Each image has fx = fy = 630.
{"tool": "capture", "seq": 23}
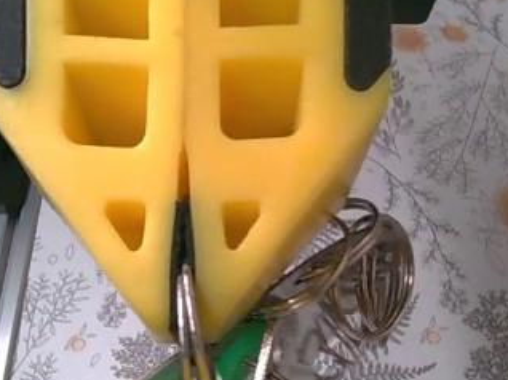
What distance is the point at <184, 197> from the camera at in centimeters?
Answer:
7.8 cm
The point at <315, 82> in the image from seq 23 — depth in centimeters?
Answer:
7.7 cm
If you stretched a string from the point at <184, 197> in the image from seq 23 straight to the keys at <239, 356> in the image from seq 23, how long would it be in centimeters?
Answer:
2.9 cm
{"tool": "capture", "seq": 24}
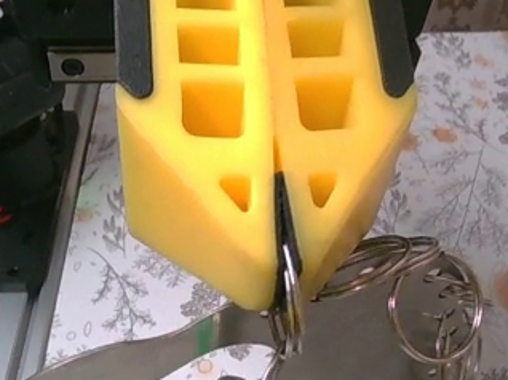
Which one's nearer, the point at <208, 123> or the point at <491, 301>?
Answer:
The point at <208, 123>
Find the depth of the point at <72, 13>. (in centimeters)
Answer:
14.8 cm
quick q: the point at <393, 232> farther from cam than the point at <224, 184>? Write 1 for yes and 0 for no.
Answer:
1
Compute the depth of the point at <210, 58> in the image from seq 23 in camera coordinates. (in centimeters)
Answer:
7.7 cm
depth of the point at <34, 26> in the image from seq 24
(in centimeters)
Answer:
14.9 cm
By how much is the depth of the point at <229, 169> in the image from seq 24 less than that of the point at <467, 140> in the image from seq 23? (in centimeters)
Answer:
34.8 cm
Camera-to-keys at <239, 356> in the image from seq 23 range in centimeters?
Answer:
9.3 cm
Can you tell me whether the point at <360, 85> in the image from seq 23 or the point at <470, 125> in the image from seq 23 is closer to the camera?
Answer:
The point at <360, 85> in the image from seq 23
